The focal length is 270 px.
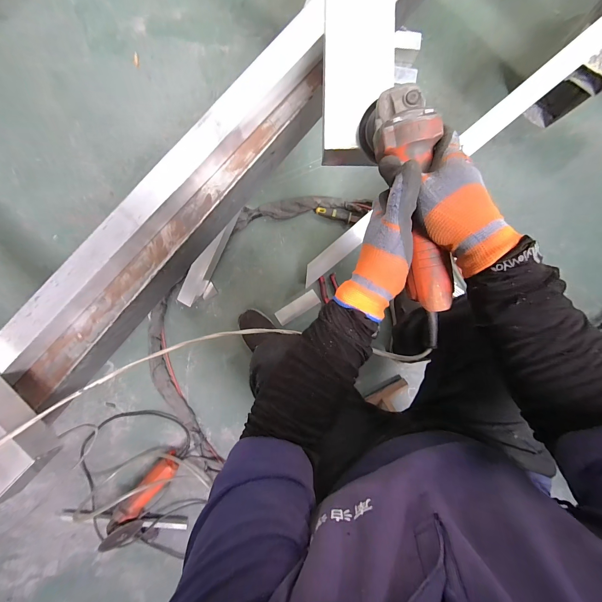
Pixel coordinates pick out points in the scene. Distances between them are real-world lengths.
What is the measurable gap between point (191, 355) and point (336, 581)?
2.569 feet

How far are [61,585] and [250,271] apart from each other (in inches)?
44.51

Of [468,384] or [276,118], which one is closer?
[468,384]

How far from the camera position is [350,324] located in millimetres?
306

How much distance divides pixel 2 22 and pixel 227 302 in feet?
3.50

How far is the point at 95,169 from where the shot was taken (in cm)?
86.2

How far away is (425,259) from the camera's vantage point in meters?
0.31

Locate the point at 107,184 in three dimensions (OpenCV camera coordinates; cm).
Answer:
(-61.9, -37.4, 87.2)

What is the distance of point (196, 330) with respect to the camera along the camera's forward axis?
86.3 centimetres

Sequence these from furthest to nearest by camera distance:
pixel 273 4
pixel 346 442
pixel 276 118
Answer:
pixel 273 4 → pixel 276 118 → pixel 346 442

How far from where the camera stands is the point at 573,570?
17.4cm

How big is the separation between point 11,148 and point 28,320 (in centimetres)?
79.4

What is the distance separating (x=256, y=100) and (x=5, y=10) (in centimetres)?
105.9

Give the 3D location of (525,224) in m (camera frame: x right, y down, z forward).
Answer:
(0.776, -0.265, 0.942)

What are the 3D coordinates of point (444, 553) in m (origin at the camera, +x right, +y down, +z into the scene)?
(0.106, 0.186, 0.201)

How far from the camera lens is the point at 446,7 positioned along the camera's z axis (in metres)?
0.82

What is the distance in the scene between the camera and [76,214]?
0.87 metres

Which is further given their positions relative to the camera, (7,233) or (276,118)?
(7,233)

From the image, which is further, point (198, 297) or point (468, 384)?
point (198, 297)

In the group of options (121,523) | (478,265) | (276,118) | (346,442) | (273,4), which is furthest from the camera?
(273,4)

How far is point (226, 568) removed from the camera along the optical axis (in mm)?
212

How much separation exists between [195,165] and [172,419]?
0.79m

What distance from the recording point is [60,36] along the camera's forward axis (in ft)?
2.73
